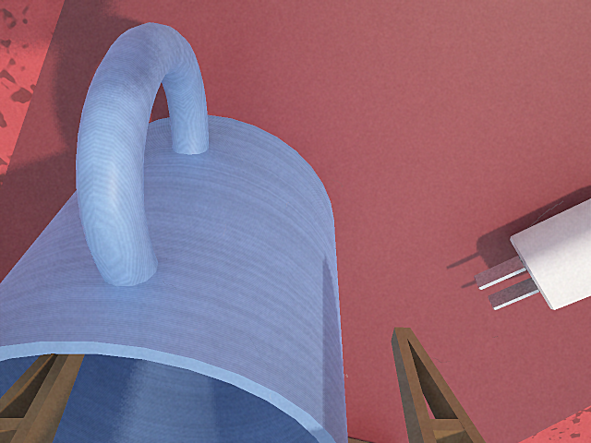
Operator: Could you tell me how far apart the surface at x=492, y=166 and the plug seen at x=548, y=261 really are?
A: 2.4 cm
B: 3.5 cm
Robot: B
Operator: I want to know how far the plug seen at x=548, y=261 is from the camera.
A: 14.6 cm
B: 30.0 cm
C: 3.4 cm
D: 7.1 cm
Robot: A
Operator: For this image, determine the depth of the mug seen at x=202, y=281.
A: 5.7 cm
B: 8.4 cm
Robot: B
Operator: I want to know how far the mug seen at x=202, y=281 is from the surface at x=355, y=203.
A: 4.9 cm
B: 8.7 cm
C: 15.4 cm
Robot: B
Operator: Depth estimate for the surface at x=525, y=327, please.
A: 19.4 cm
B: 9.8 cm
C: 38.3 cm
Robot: A
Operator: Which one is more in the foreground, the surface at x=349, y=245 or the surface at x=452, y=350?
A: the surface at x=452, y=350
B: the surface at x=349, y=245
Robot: B
